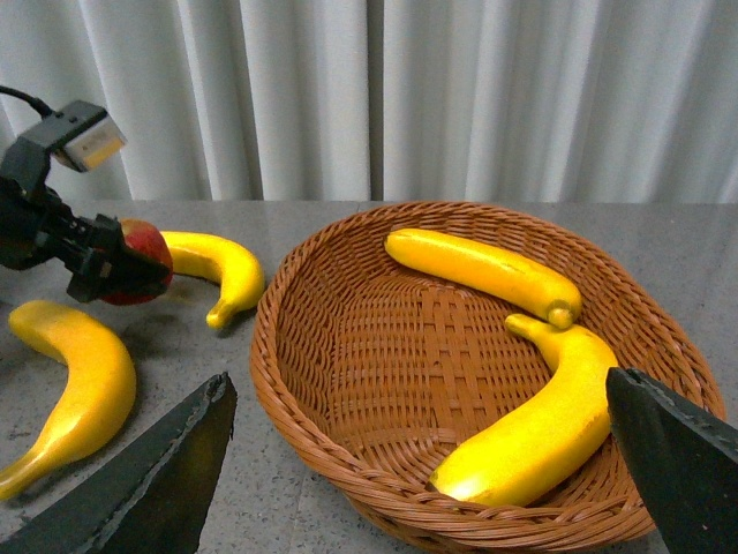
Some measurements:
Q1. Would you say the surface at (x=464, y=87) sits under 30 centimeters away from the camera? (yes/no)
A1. no

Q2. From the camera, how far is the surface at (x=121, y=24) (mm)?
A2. 553 millimeters

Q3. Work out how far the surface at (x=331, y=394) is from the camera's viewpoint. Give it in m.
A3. 0.304 meters

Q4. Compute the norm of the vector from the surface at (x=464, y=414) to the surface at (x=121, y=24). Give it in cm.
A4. 59.9 centimeters

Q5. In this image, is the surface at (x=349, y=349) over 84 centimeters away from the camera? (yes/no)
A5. no

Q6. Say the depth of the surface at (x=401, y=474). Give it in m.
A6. 0.251 meters

